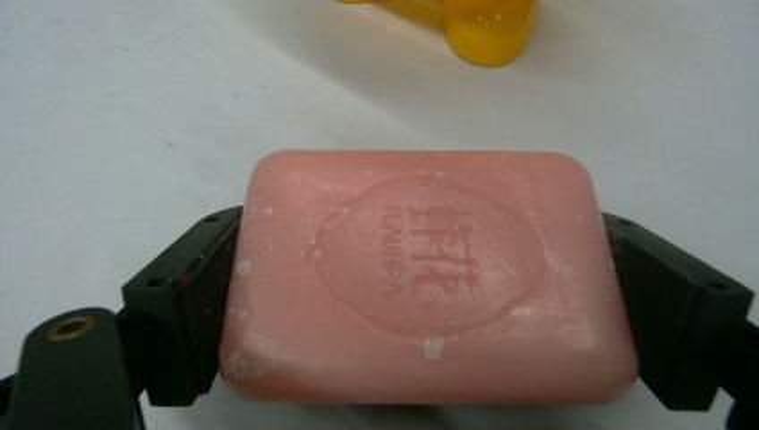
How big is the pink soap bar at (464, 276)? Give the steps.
Actual span ≈ 7.4 cm
Edges: (234, 274), (617, 278)
Span in pixels = √((617 - 234)² + (278 - 274)²) = 383 px
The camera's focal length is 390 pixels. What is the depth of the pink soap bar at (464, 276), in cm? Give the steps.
Distance = focal length × actual span / span in pixels = 390 × 7.4 / 383 = 7.5 cm
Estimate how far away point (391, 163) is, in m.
0.08
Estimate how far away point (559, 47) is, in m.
0.14
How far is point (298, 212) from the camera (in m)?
0.08
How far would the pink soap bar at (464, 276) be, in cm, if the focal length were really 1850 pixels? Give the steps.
Distance = focal length × actual span / span in pixels = 1850 × 7.4 / 383 = 35.7 cm
